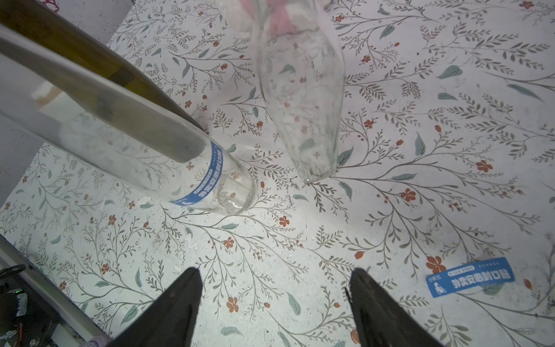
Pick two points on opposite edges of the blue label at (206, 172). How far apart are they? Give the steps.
Actual size ≈ 6.3 cm
Opposite edges: (185, 205), (221, 151)
Size in the image = √((221 − 185)² + (205 − 151)²) = 65 px
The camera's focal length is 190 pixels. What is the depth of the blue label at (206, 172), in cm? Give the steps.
Depth = focal length × actual size ÷ size in the image = 190 × 6.3 ÷ 65 = 18.4 cm
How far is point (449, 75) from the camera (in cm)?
28.3
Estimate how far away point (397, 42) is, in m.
0.322
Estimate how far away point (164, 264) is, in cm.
30.9
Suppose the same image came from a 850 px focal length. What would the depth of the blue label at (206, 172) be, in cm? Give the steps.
Depth = focal length × actual size ÷ size in the image = 850 × 6.3 ÷ 65 = 82.4 cm
